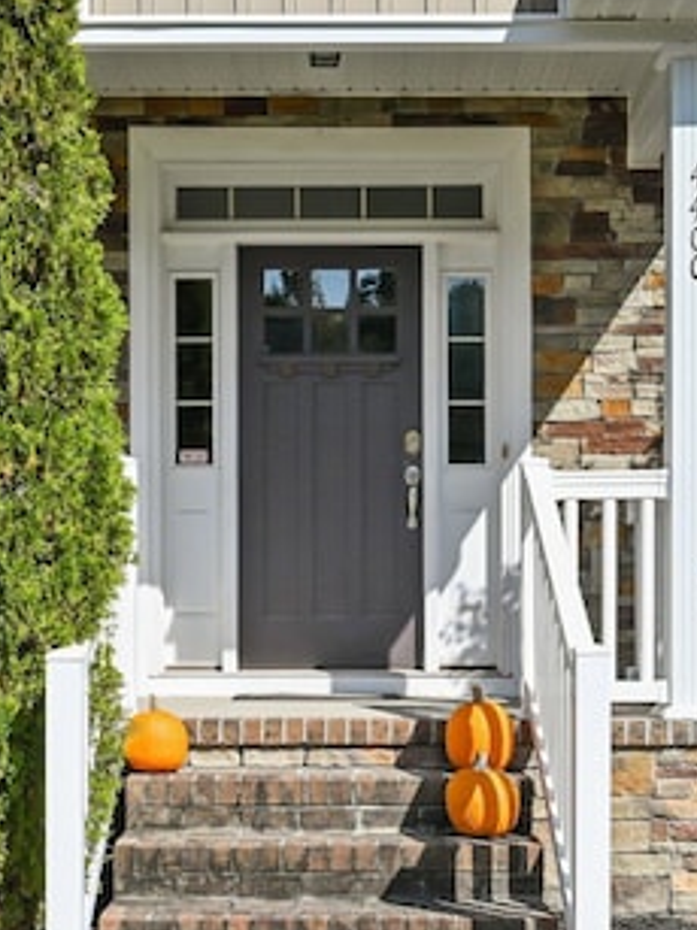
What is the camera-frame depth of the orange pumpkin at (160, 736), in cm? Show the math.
Edge pixels: (156, 706), (156, 773)
Real span parallel to the image plane ≈ 24.2 cm
Apparent span = 773 - 706 = 67 px
Focal length ≈ 1700 px
Depth = focal length × real span / apparent span = 1700 × 24.2 / 67 = 614.0 cm
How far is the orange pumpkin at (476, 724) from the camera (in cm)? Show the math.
Edge pixels: (474, 688), (474, 767)
Real span parallel to the image plane ≈ 28.3 cm
Apparent span = 767 - 688 = 79 px
Depth = focal length × real span / apparent span = 1700 × 28.3 / 79 = 609.0 cm
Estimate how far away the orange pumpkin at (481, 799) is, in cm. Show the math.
Edge pixels: (482, 760), (481, 838)
Real span parallel to the image plane ≈ 27.0 cm
Apparent span = √((482 - 481)² + (838 - 760)²) = 78 px
Depth = focal length × real span / apparent span = 1700 × 27.0 / 78 = 588.5 cm
